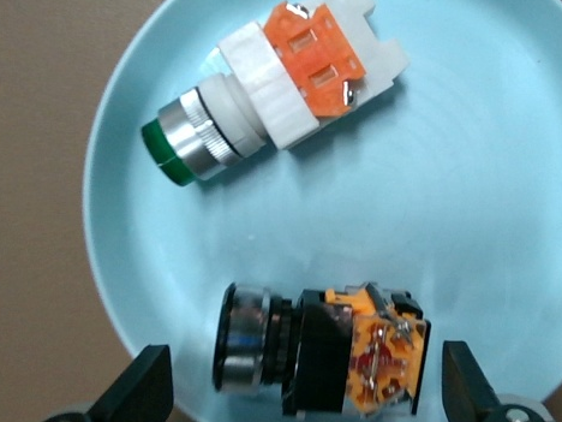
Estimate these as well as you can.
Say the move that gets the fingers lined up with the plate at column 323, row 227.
right: 0.5 centimeters / up: 4.4 centimeters
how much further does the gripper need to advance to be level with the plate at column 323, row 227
0.8 centimeters
